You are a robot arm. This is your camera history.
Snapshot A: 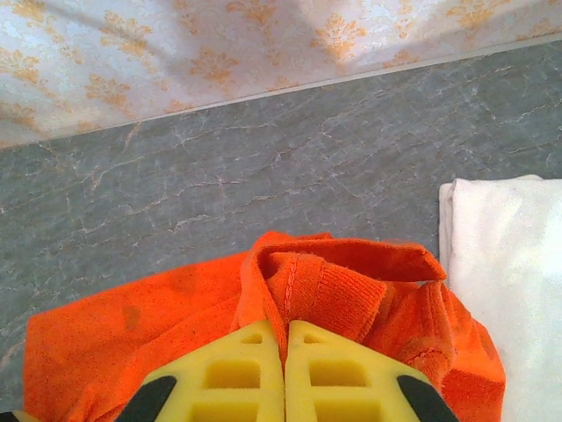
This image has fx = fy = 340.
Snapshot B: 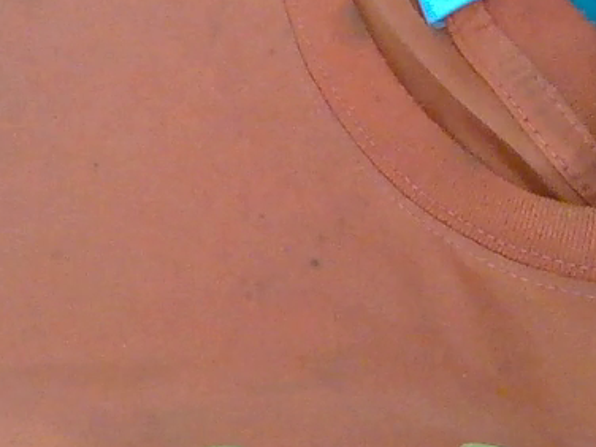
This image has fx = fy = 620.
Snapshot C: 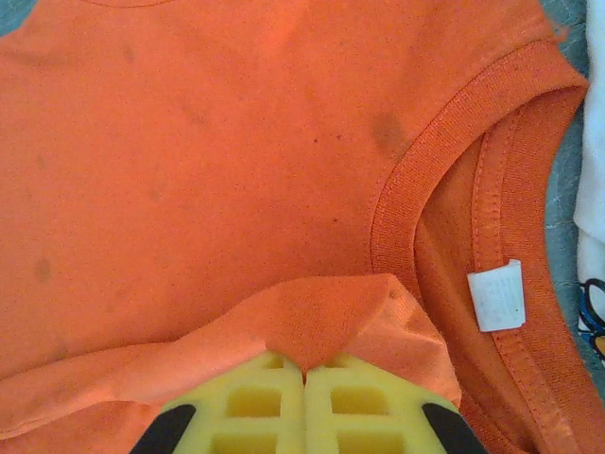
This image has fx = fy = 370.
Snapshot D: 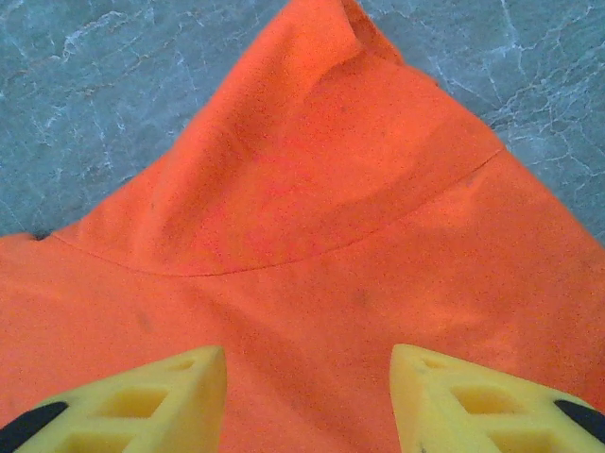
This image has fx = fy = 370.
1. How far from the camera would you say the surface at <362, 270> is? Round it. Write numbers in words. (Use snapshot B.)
seventeen centimetres
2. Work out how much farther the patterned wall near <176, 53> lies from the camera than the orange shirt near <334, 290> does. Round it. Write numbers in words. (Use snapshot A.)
twenty-seven centimetres
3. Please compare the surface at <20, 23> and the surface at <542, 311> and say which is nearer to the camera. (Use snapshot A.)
the surface at <542, 311>
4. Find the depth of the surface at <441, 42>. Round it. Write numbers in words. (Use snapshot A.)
thirty-seven centimetres
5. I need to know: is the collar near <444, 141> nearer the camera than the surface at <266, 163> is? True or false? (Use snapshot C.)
true
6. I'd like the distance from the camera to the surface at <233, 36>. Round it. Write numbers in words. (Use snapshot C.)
twenty centimetres
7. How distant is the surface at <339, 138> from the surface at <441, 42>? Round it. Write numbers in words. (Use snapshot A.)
sixteen centimetres
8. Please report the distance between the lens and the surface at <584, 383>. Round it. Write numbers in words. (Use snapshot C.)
fifteen centimetres
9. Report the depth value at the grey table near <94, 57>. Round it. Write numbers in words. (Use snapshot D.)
eighteen centimetres
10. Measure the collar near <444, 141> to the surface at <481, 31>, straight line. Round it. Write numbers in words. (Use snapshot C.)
five centimetres
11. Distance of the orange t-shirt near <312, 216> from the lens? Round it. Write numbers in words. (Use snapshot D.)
fifteen centimetres
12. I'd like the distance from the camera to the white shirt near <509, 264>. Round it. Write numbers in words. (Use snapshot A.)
twenty-four centimetres
